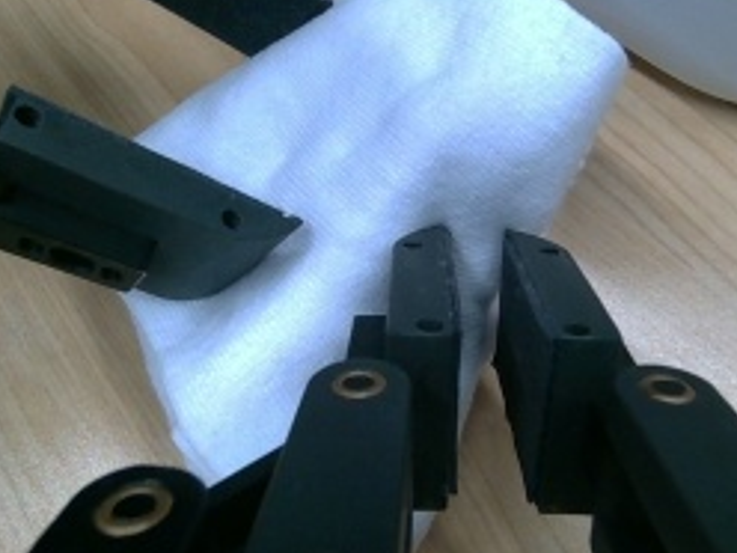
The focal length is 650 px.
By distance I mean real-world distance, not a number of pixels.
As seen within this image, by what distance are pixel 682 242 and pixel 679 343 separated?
0.072 feet

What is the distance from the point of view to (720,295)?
119mm

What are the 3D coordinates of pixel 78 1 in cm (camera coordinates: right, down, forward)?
(-7.8, -7.4, 17.9)

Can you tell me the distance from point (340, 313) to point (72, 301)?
0.221 ft

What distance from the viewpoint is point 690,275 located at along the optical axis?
0.401ft

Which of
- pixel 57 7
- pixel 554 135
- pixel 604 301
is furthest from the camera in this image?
pixel 57 7

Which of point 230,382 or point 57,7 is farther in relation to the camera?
point 57,7

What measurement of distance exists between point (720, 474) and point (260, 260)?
2.82 inches

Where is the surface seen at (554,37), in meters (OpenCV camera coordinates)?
(0.028, -0.036, 0.095)

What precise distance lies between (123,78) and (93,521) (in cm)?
13.3

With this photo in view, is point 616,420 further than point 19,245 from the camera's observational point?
No

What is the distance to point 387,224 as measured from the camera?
0.102 m

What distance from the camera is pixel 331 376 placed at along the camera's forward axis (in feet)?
0.236

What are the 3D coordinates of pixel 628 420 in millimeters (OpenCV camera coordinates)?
(27, 15, 64)

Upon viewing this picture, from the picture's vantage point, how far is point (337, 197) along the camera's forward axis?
0.108 meters

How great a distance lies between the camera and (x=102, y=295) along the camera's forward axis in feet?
0.452

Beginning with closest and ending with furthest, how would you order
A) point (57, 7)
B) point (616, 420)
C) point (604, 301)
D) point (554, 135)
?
point (616, 420) < point (554, 135) < point (604, 301) < point (57, 7)

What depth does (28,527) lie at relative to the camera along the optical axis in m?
0.119

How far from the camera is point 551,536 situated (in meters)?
0.106

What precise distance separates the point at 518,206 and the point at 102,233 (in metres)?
0.065

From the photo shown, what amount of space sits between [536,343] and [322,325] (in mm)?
36

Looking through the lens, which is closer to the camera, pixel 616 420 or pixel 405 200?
pixel 616 420

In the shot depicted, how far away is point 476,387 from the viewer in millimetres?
102
